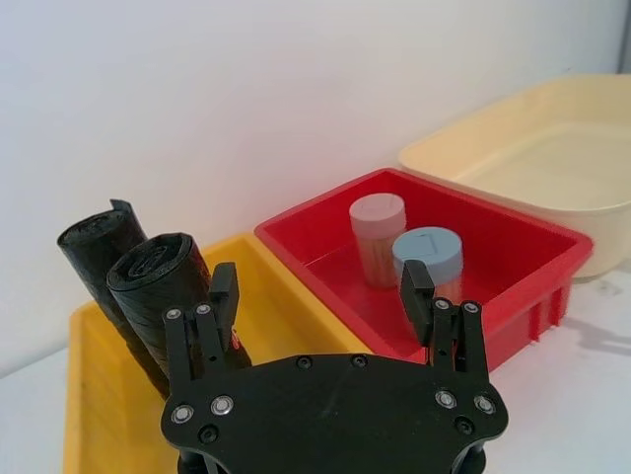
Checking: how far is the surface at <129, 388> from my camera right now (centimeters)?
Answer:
34.6 cm.
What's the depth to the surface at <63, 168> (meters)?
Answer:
0.369 m.
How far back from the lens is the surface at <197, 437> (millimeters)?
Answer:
97 mm.
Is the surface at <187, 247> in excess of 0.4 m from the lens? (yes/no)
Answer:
No.
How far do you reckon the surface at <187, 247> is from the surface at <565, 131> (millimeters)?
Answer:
604 mm.
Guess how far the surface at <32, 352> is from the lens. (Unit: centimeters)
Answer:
41.8 cm.
